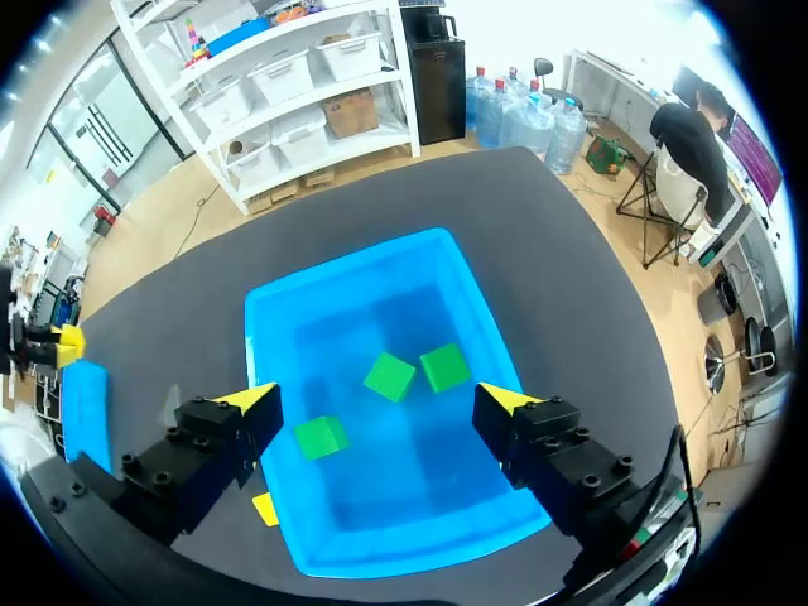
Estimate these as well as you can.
* **width of the green cube at [392, 375] in scene:** 0.031 m
